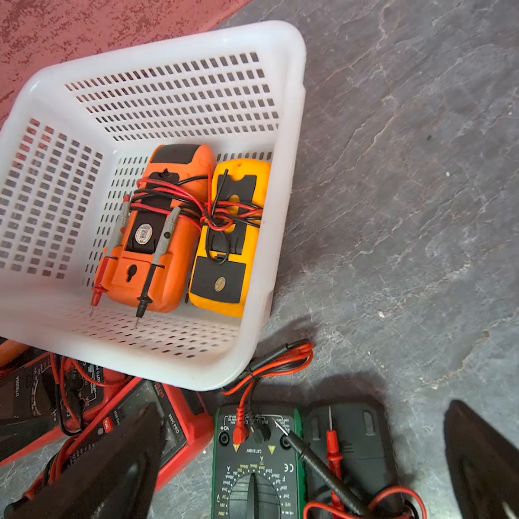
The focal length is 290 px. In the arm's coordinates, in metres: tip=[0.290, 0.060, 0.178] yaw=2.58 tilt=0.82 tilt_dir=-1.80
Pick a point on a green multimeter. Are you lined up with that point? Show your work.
Green multimeter: at (257, 467)
Where the gripper would land, going straight down: (364, 378)
Error right in the picture ≈ -0.089 m
Error up in the picture ≈ -0.065 m
Picture right, in the arm's axes = (cos(yaw), sin(yaw)) = (cos(2.58), sin(2.58)) = (-0.846, 0.533)
Picture up, in the arm's axes = (-sin(yaw), cos(yaw)) = (-0.533, -0.846)
Move = error right · picture right + error up · picture up = -0.089 · (-0.846, 0.533) + (-0.065) · (-0.533, -0.846) = (0.110, 0.008) m
Target = tip + move = (0.290, 0.060) + (0.110, 0.008) = (0.400, 0.068) m
Length of the move = √(0.110² + 0.008²) = 0.110 m
Lined up (within 0.02 m)? 0.110 ≥ 0.02, so no
